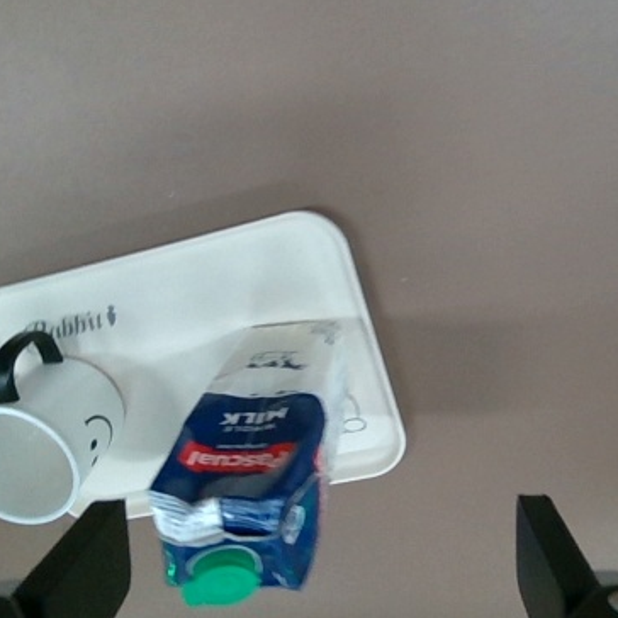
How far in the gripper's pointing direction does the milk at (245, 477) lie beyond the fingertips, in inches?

5.5 in.

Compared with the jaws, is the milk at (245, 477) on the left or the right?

Left.

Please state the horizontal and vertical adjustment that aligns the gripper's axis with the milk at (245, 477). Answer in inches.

1.8 in left, 2.2 in down.

